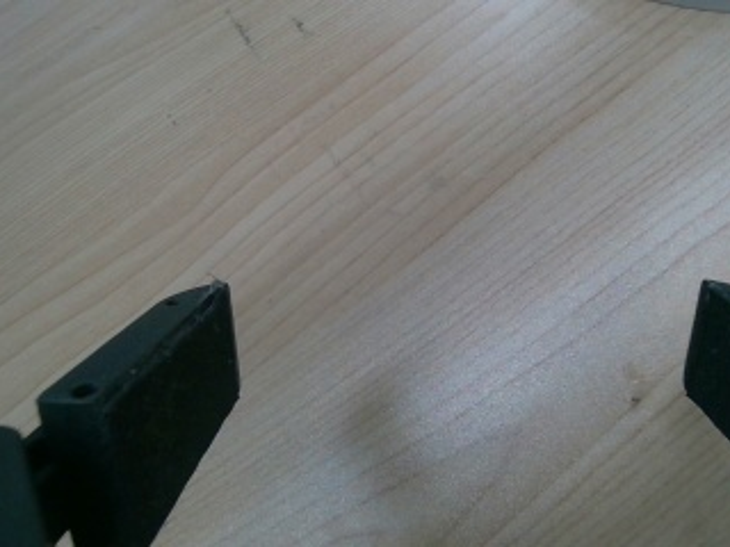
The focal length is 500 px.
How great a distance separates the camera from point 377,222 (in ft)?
0.510

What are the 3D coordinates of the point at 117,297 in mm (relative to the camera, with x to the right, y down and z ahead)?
(-85, 8, 178)

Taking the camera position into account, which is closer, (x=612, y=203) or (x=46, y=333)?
(x=612, y=203)

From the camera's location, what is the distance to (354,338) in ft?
0.469

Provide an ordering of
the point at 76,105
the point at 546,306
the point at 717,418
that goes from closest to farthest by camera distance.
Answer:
the point at 717,418 → the point at 546,306 → the point at 76,105

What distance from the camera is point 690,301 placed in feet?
0.383

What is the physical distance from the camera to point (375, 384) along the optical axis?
13.6 centimetres

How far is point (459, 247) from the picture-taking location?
0.469ft

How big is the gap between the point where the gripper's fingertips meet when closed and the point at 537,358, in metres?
0.031

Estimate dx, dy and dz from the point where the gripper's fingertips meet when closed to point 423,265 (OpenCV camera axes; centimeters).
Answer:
(-0.2, -1.0, 3.2)

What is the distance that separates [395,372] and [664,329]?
0.070m

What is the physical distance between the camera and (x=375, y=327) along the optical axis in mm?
142

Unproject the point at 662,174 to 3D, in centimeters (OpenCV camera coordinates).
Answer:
(8.3, -2.8, 13.1)

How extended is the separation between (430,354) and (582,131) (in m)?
0.082

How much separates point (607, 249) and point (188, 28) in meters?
0.203

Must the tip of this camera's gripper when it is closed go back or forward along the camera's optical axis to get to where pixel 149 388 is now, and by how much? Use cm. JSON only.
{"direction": "back", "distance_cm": 4.0}

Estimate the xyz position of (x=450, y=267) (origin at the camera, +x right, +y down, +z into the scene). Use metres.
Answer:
(0.025, -0.002, 0.142)

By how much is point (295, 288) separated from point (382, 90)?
0.078 metres

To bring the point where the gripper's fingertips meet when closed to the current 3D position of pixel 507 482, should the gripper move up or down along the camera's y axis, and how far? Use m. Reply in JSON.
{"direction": "down", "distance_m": 0.042}

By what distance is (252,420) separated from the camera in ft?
0.473

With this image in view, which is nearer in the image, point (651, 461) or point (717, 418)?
point (717, 418)

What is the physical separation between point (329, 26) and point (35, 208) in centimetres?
14.0

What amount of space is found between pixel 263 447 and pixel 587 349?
0.299 feet

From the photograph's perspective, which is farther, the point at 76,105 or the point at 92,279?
the point at 76,105

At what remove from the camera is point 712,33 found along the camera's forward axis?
0.468ft

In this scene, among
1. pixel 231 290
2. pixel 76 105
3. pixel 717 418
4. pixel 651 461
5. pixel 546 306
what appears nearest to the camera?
pixel 717 418

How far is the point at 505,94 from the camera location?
0.158 meters
